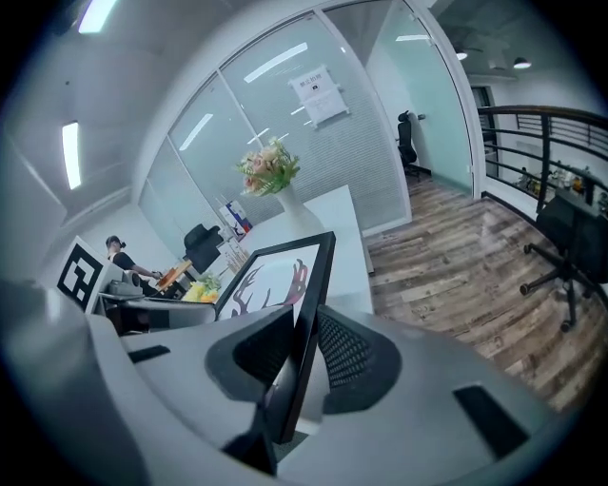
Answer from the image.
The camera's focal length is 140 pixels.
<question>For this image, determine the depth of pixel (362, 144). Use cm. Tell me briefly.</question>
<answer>About 101.2 cm.</answer>
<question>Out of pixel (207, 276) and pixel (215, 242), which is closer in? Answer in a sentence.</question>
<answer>That would be pixel (207, 276).</answer>
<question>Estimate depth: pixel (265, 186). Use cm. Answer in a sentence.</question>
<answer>It's 31.6 cm away.</answer>
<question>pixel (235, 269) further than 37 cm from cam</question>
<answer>yep</answer>
